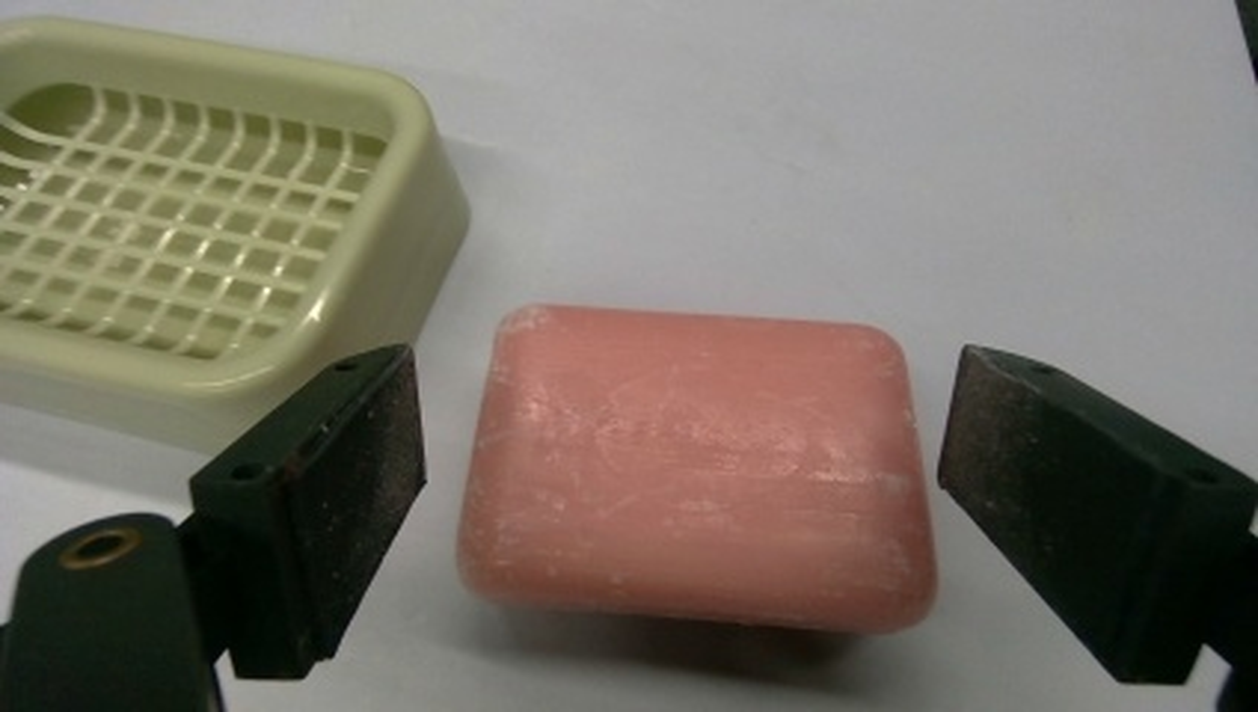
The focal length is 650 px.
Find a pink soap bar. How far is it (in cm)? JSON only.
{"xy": [695, 485], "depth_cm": 10.2}
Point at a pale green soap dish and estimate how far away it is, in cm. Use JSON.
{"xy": [232, 206], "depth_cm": 14.8}
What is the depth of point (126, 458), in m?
0.136
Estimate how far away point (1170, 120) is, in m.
0.183
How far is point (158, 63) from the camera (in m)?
0.152
